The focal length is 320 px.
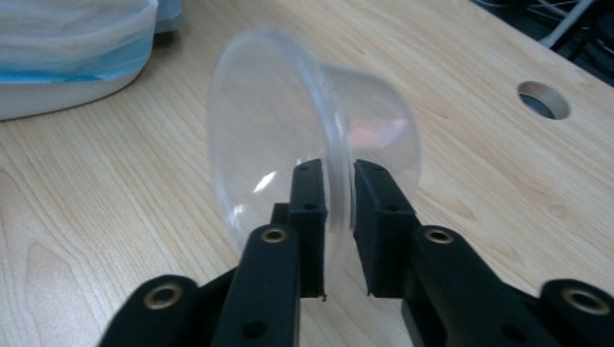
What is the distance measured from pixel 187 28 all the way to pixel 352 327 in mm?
279

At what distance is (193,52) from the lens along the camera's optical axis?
10.53 inches

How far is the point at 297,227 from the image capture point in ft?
0.256

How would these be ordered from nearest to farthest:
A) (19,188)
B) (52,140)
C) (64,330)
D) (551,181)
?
1. (64,330)
2. (19,188)
3. (52,140)
4. (551,181)

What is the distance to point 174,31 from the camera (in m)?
0.280

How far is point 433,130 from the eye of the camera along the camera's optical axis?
25.4 cm

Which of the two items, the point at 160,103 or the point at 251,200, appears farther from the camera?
the point at 160,103

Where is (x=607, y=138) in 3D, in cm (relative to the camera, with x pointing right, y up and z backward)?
(26.7, 3.2, -27.6)

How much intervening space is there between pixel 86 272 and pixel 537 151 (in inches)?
12.94

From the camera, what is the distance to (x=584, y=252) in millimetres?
211

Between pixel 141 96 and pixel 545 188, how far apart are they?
313mm

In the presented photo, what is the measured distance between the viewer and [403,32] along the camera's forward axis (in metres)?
0.324

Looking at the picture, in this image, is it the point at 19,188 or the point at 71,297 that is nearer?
the point at 71,297

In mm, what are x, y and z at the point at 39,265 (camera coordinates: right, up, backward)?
(-140, -48, -164)

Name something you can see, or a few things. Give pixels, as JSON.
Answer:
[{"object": "clear bowl", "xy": [290, 138]}]

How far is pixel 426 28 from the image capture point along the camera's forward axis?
336 mm

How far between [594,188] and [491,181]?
8.7cm

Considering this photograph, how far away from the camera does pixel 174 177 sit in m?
0.202
